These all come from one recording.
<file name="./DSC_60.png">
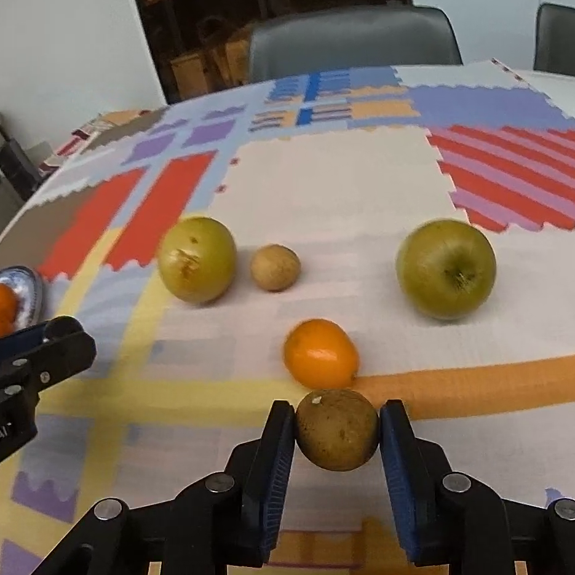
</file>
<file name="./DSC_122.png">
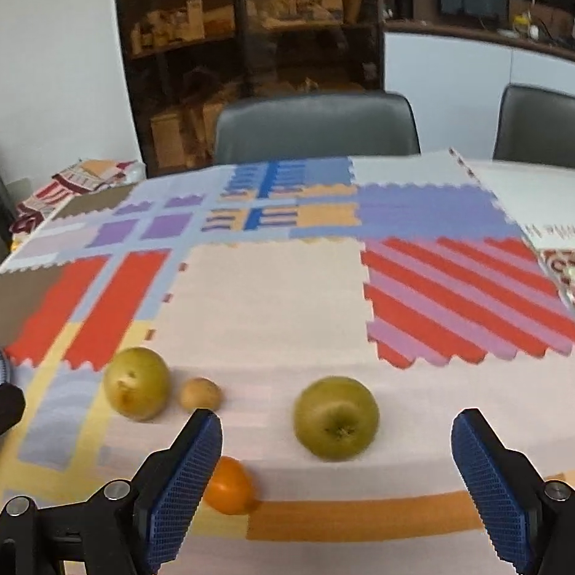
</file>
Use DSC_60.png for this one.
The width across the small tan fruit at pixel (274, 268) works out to 0.028 m.
